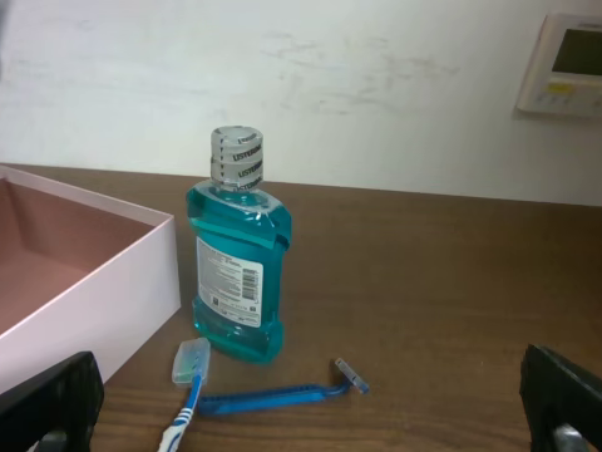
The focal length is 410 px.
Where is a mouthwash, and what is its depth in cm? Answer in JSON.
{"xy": [240, 219], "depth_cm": 25.3}
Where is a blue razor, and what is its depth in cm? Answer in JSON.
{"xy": [215, 406], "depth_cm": 26.9}
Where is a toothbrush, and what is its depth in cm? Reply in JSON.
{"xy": [192, 359], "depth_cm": 30.1}
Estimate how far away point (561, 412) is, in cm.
7.9
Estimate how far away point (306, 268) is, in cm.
43.8
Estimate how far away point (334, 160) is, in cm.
61.7
